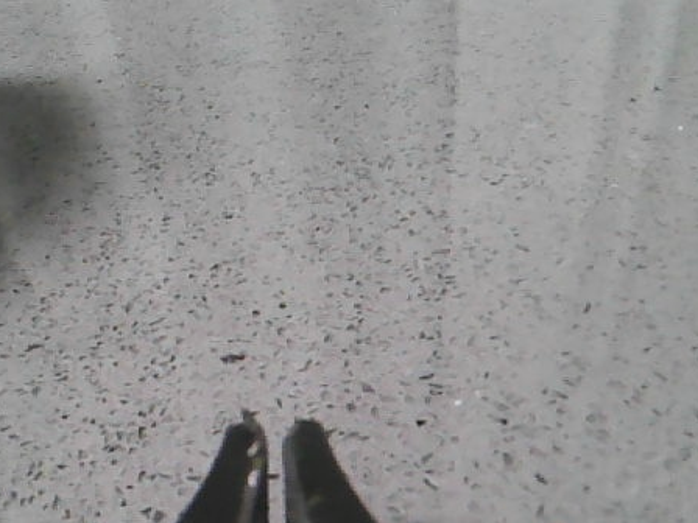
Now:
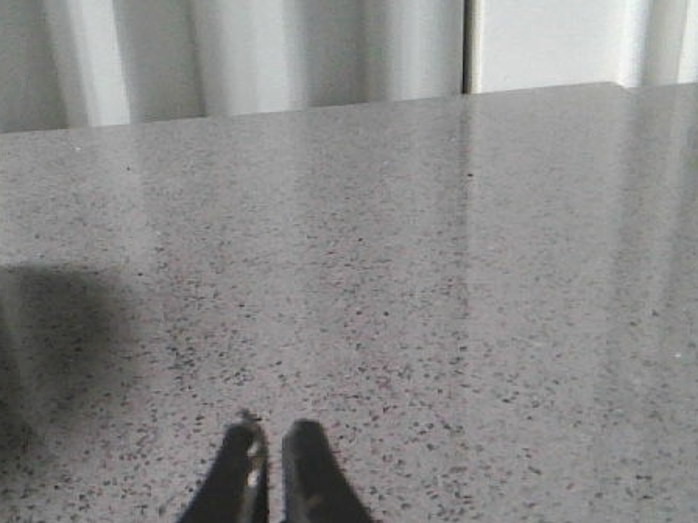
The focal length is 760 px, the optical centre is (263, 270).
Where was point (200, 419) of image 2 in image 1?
[166, 220]
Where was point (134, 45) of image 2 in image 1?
out of view
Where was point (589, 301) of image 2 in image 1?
[587, 80]
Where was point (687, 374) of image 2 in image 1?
[690, 145]
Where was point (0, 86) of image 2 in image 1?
out of view
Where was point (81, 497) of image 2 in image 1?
[43, 299]
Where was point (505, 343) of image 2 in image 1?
[494, 127]
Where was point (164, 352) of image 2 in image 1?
[127, 157]
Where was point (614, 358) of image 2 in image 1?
[611, 135]
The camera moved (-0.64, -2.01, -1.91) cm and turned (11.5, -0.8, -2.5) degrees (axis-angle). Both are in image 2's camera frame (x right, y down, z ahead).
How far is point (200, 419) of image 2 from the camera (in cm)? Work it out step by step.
In image 1: (166, 220)
Lens distortion: small
Without the rotation = (166, 220) rotated by (-11.5, 0.8, 2.5) degrees = (175, 369)
Shift in y = 369 - 419 = -50 px
Pixels from centre = 369 - 270 = 99 px
Depth = (focal length · move down - pixels from centre · move ahead) / shift = (760 · (-2.01) - 99 · (-1.91)) / (-50) = (-1527.6 - (-189.09)) / (-50) = -1338.51 / (-50) = 26.8 cm
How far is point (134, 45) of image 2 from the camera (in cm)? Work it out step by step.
In image 1: out of view, so can't triangulate
Estimated depth ≈ 62.5 cm
